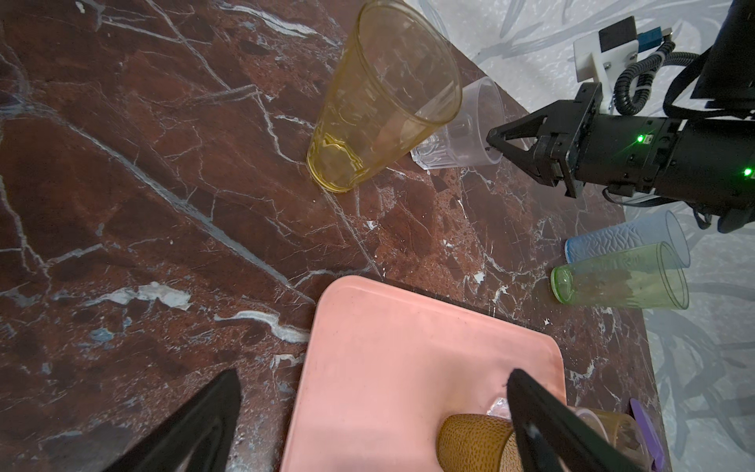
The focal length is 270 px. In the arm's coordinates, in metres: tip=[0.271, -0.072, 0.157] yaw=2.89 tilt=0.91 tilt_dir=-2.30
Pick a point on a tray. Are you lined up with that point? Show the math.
Tray: pixel (410, 359)
Going straight down, the gripper lands at: (280, 355)
Gap right in the image ≈ 0.130 m
Gap up in the image ≈ -0.011 m
Image right, in the arm's axes = (cos(yaw), sin(yaw)) = (cos(2.89), sin(2.89)) = (-0.969, 0.249)
Image up, in the arm's axes = (-sin(yaw), cos(yaw)) = (-0.249, -0.969)
Move = gap right * image right + gap up * image up = 0.130 * (-0.969, 0.249) + (-0.011) * (-0.249, -0.969) = (-0.123, 0.043) m
New position = tip + move = (0.271, -0.072) + (-0.123, 0.043) = (0.148, -0.029) m
Length of the move = sqrt((-0.123)^2 + 0.043^2) = 0.130 m
Lined up (within 0.02 m)? 0.130 >= 0.02, so no
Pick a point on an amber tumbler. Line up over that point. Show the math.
Amber tumbler: pixel (476, 445)
Going straight down, the gripper lands at: (280, 355)
Gap right in the image ≈ 0.154 m
Gap up in the image ≈ -0.070 m
Image right, in the arm's axes = (cos(yaw), sin(yaw)) = (cos(2.89), sin(2.89)) = (-0.969, 0.249)
Image up, in the arm's axes = (-sin(yaw), cos(yaw)) = (-0.249, -0.969)
Move = gap right * image right + gap up * image up = 0.154 * (-0.969, 0.249) + (-0.070) * (-0.249, -0.969) = (-0.132, 0.106) m
New position = tip + move = (0.271, -0.072) + (-0.132, 0.106) = (0.139, 0.034) m
Length of the move = sqrt((-0.132)^2 + 0.106^2) = 0.169 m
Lined up before moving (within 0.02 m)? 0.169 >= 0.02, so no
